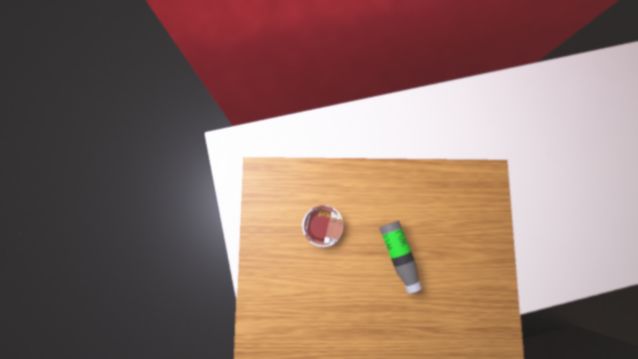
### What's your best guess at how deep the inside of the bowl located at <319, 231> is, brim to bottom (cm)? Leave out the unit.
2

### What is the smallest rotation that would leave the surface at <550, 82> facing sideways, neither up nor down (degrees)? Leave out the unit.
90

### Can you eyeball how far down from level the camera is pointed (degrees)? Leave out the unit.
81

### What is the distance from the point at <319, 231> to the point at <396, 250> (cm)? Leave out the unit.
15

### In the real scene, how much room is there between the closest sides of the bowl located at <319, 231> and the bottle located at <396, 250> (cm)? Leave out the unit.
7

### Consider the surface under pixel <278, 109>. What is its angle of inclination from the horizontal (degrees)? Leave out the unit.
90

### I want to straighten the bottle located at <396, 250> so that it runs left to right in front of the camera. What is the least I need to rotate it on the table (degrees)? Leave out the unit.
70

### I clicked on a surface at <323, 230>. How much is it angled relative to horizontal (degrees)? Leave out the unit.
0

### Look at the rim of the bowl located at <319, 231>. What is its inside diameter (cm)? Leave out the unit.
8

